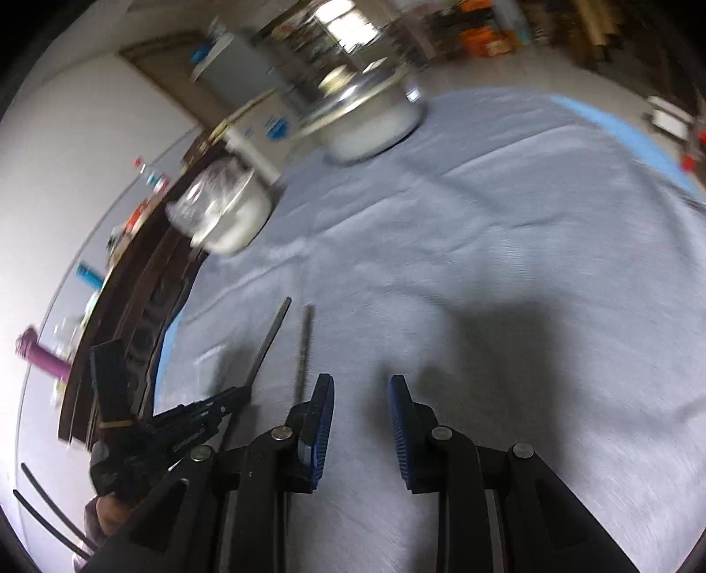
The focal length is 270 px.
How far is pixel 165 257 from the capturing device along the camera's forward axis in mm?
521

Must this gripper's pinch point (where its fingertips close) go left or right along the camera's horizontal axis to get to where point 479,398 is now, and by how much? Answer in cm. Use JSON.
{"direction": "right", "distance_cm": 6.7}

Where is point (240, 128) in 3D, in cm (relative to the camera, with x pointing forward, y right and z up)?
(130.5, -73.6, 114.4)

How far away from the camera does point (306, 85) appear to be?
227.4 centimetres

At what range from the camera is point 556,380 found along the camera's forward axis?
0.114m

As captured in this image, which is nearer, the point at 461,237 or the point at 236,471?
the point at 236,471

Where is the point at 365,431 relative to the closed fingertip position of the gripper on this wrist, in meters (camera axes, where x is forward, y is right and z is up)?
(0.036, 0.004, -0.043)

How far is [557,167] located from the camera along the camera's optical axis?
0.169 meters

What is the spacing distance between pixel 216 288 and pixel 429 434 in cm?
46.6

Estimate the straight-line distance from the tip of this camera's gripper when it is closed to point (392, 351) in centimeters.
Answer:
6.1

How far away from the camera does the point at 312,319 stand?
0.814 feet

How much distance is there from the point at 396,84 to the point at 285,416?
41.3 cm

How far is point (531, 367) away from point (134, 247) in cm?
70.1

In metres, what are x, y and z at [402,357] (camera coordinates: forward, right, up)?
(0.178, 0.030, -0.031)

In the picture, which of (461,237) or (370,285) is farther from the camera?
(370,285)

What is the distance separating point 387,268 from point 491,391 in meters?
0.133

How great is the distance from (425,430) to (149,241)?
0.680 m

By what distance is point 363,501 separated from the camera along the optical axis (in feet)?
0.458

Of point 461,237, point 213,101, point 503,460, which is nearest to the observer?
point 503,460

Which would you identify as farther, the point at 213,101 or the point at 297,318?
the point at 213,101

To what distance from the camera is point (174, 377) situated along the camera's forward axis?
1.252ft

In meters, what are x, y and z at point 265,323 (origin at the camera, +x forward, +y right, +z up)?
(0.291, -0.103, -0.014)

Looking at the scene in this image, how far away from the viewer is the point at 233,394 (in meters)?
0.233

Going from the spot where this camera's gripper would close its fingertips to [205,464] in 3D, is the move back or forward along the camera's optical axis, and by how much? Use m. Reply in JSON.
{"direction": "back", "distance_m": 0.069}

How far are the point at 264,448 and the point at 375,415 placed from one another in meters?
0.109

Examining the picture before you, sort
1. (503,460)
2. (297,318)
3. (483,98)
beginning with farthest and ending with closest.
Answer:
(483,98)
(297,318)
(503,460)

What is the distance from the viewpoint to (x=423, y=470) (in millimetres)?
65
